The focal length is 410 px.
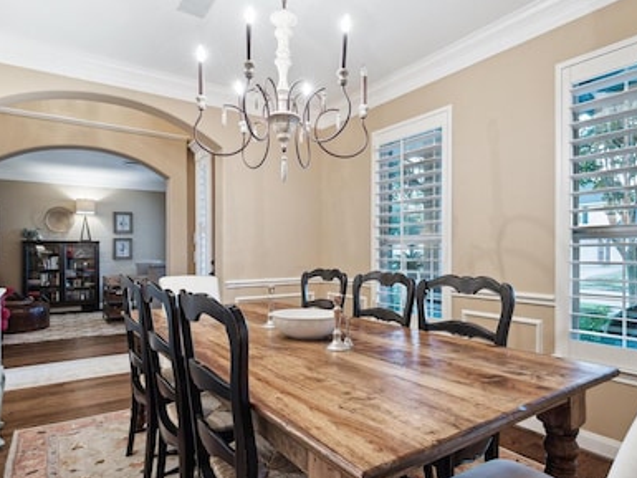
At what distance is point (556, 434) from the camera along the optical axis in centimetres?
139

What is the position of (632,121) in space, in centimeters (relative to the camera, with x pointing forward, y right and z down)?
(229, 170, -63)

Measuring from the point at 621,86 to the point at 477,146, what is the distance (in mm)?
885

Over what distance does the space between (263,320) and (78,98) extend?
2.53 m

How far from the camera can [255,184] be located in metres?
4.21

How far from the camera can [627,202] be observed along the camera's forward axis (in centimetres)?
228

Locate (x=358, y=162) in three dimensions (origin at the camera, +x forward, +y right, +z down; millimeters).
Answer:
(4137, 391, -740)

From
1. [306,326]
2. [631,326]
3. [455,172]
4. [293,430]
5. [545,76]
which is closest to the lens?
[293,430]

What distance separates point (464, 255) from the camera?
311cm

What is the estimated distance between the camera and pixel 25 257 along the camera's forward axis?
8111mm

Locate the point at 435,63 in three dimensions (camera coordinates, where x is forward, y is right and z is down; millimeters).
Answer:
(3336, 922, -1367)

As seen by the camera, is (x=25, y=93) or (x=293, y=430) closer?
(x=293, y=430)

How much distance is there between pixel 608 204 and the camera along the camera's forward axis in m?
2.36

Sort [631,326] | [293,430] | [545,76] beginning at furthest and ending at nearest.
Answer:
[545,76] > [631,326] > [293,430]

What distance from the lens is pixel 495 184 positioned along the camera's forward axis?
115 inches

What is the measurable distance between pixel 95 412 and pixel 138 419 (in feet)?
2.65

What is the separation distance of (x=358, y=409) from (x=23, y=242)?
9.24 meters

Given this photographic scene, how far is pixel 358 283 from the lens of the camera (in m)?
2.57

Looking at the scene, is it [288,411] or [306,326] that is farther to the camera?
[306,326]

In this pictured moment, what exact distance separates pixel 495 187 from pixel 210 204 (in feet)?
9.10

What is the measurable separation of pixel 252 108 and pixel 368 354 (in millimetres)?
3335

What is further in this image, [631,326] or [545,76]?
[545,76]

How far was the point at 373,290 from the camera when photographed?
3.92 meters
